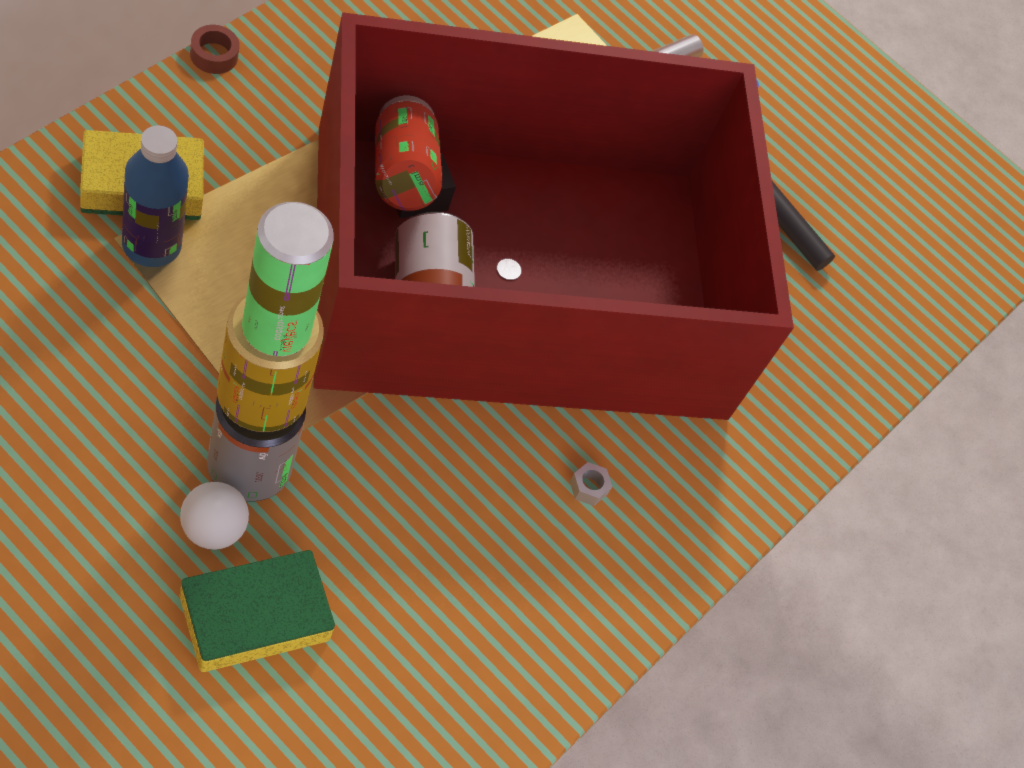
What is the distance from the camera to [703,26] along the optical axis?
72.36 inches

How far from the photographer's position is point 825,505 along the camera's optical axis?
2.395 m

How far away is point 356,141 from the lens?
163.9cm

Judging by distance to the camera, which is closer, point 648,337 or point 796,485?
point 648,337

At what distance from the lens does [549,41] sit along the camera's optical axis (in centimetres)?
153.8

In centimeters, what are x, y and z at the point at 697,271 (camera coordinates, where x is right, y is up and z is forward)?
(18.7, 11.4, 165.5)

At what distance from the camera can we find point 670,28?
182.5 cm

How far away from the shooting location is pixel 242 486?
4.569 feet

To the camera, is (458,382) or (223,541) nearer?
(223,541)

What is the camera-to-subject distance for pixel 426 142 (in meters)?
1.499

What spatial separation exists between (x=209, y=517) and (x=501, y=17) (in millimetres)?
703

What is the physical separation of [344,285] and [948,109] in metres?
0.846

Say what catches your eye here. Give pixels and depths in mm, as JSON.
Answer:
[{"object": "can", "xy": [286, 278], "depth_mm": 1149}, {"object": "bottle", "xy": [154, 200], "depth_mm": 1427}]

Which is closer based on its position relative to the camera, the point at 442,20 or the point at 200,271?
the point at 200,271

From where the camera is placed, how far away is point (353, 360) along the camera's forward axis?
145.1cm

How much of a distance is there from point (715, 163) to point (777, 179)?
140 millimetres

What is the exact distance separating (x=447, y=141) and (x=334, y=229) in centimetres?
27.1

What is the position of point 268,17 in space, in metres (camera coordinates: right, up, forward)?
(-0.253, 0.380, 1.700)
